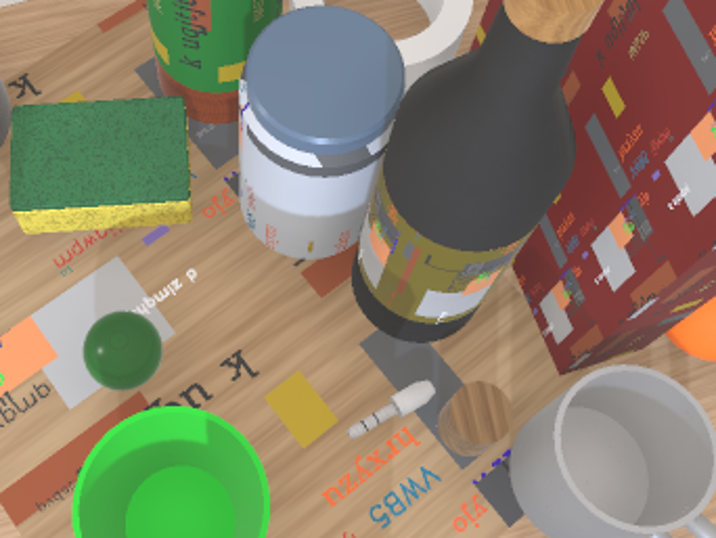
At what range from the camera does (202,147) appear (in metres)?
0.62

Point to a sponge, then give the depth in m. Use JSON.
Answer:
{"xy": [101, 164], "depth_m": 0.567}

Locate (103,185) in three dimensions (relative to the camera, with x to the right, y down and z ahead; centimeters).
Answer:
(-14.1, -4.6, 56.3)

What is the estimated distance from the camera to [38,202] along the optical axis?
555 millimetres

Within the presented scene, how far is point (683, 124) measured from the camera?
394mm

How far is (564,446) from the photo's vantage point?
1.904 ft

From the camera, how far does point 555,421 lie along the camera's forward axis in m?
0.50

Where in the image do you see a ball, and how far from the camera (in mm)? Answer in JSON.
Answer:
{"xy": [122, 350], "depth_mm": 532}

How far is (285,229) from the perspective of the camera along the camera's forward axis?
560 mm

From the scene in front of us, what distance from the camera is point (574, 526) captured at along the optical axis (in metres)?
0.52

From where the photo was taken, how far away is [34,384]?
56.4 centimetres

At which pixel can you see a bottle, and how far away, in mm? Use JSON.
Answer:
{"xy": [478, 151], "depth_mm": 395}

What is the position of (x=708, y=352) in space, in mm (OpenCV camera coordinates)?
(185, 43, 574)
